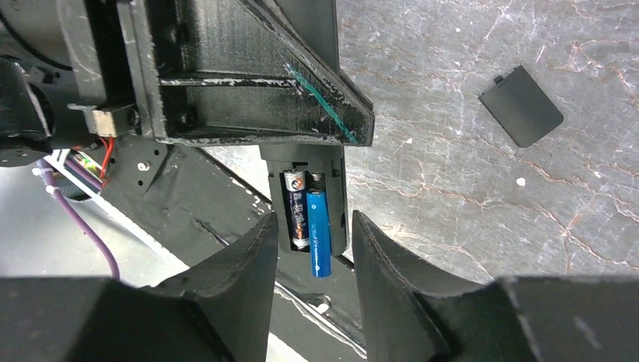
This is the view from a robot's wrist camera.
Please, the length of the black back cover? 6 cm
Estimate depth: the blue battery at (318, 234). 16 cm
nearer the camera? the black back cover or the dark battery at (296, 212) the dark battery
